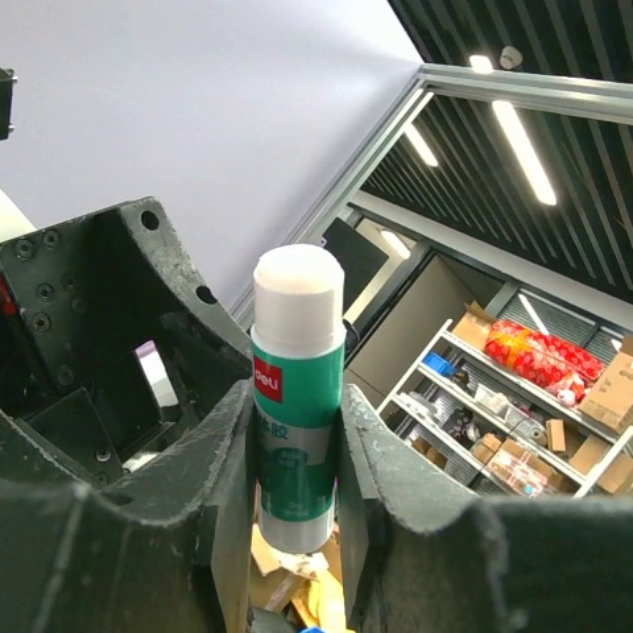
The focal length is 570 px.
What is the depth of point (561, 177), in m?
3.35
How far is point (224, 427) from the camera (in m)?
0.11
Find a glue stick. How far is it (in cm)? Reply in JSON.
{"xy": [298, 273], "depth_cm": 10.6}
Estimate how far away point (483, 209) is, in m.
4.44
